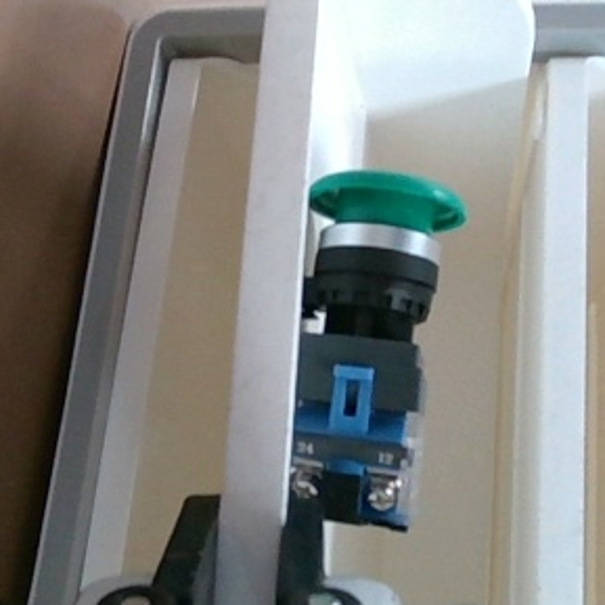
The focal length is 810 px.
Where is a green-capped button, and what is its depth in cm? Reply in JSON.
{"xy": [350, 195], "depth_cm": 17.7}
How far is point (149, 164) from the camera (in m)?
0.283
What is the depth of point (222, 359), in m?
0.274
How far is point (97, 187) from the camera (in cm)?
27.7
